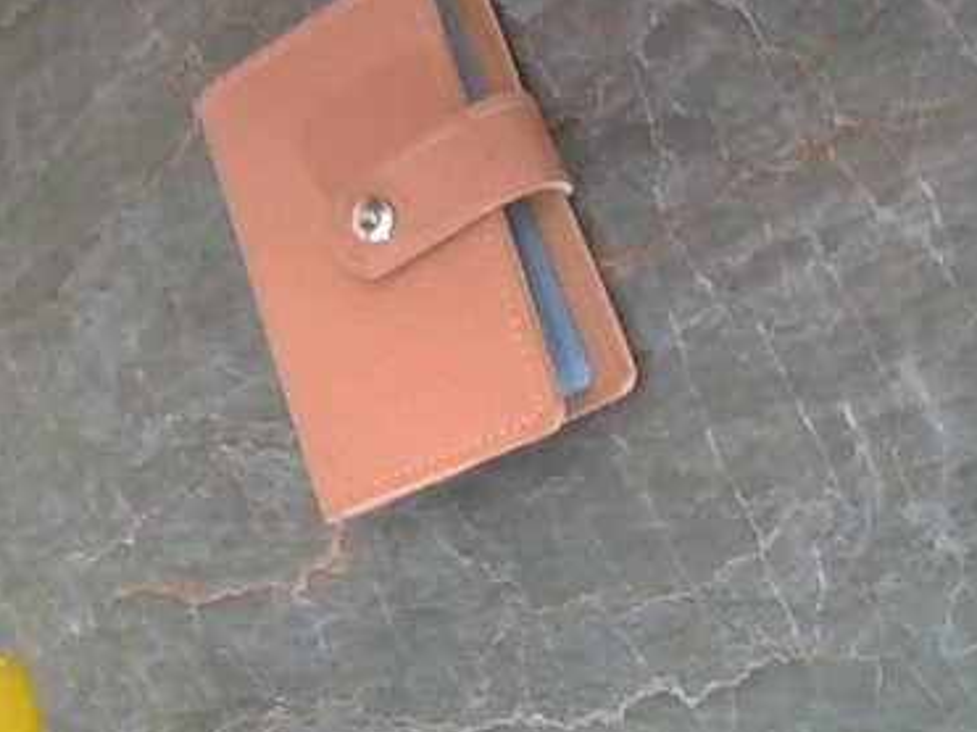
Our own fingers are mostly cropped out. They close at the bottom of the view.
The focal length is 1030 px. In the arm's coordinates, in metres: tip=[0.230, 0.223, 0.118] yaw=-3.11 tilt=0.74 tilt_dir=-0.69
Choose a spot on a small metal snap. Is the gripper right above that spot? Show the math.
Small metal snap: at (380, 219)
Spot straight below the gripper: (892, 525)
Gap right in the picture ~ -0.093 m
Gap up in the picture ~ 0.057 m
Picture right, in the arm's axes = (cos(yaw), sin(yaw)) = (cos(-3.11), sin(-3.11)) = (-1.000, -0.032)
Picture up, in the arm's axes = (-sin(yaw), cos(yaw)) = (0.032, -1.000)
Move = gap right * picture right + gap up * picture up = -0.093 * (-1.000, -0.032) + 0.057 * (0.032, -1.000) = (0.095, -0.054) m
Target = tip + move = (0.230, 0.223) + (0.095, -0.054) = (0.325, 0.169) m
Length of the move = sqrt(0.095**2 + (-0.054)**2) = 0.109 m
Lined up (within 0.02 m)? 0.109 >= 0.02, so no
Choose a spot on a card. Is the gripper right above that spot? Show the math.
Card: at (538, 277)
Spot straight below the gripper: (892, 525)
Gap right in the picture ~ -0.067 m
Gap up in the picture ~ 0.045 m
Picture right, in the arm's axes = (cos(yaw), sin(yaw)) = (cos(-3.11), sin(-3.11)) = (-1.000, -0.032)
Picture up, in the arm's axes = (-sin(yaw), cos(yaw)) = (0.032, -1.000)
Move = gap right * picture right + gap up * picture up = -0.067 * (-1.000, -0.032) + 0.045 * (0.032, -1.000) = (0.068, -0.043) m
Target = tip + move = (0.230, 0.223) + (0.068, -0.043) = (0.298, 0.180) m
Length of the move = sqrt(0.068**2 + (-0.043)**2) = 0.080 m
Lined up (within 0.02 m)? 0.080 >= 0.02, so no
